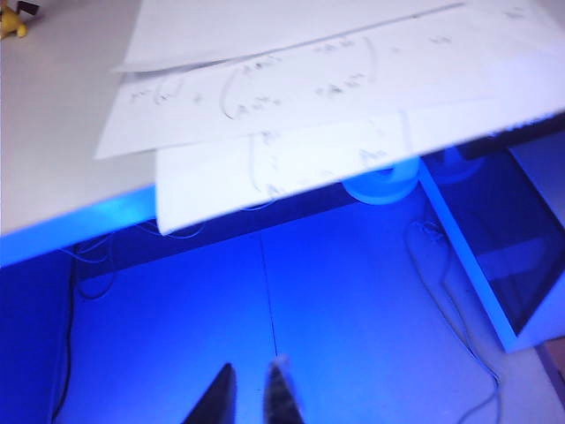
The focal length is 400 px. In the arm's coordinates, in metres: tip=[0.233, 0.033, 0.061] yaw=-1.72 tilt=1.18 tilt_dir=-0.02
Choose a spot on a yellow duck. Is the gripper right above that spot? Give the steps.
Yellow duck: at (11, 22)
Spot straight below the gripper: (297, 400)
Gap right in the picture ≈ -0.241 m
Gap up in the picture ≈ 0.285 m
Picture right, in the arm's axes = (cos(yaw), sin(yaw)) = (cos(-1.72), sin(-1.72)) = (-0.149, -0.989)
Picture up, in the arm's axes = (-sin(yaw), cos(yaw)) = (0.989, -0.149)
Move = gap right * picture right + gap up * picture up = -0.241 * (-0.149, -0.989) + 0.285 * (0.989, -0.149) = (0.318, 0.196) m
Target = tip + move = (0.233, 0.033) + (0.318, 0.196) = (0.551, 0.229) m
Length of the move = sqrt(0.318^2 + 0.196^2) = 0.374 m
Lined up (within 0.02 m)? 0.374 >= 0.02, so no
